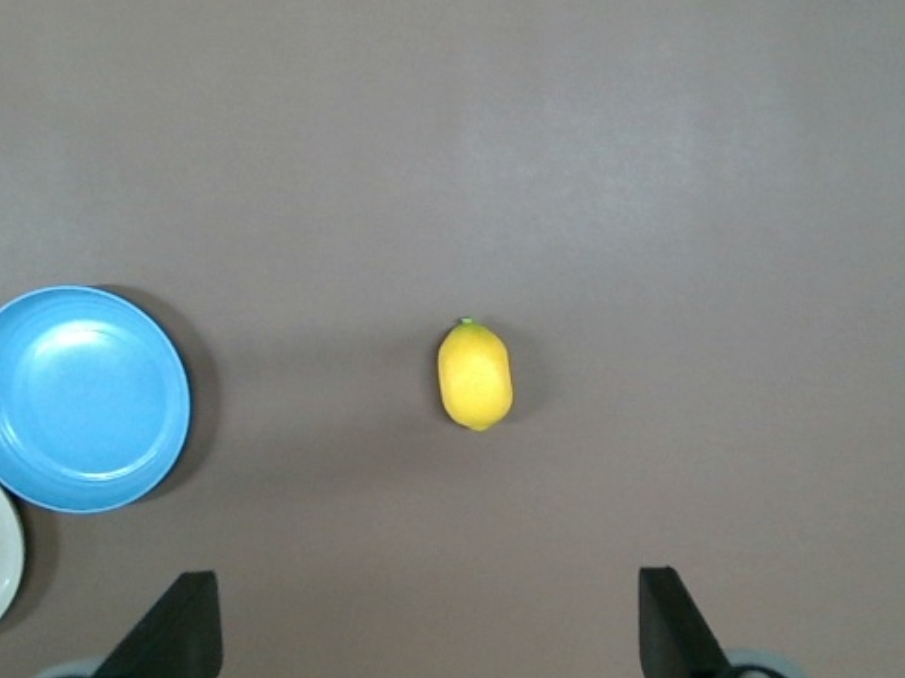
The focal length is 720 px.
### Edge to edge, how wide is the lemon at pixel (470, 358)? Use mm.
My estimate is 58mm.

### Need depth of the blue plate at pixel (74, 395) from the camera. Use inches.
It's roughly 24.6in from the lens.

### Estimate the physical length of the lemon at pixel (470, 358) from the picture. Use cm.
It's about 9.3cm long.

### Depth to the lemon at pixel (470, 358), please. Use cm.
About 56.7cm.

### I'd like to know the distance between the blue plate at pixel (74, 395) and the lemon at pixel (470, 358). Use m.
approx 0.357m

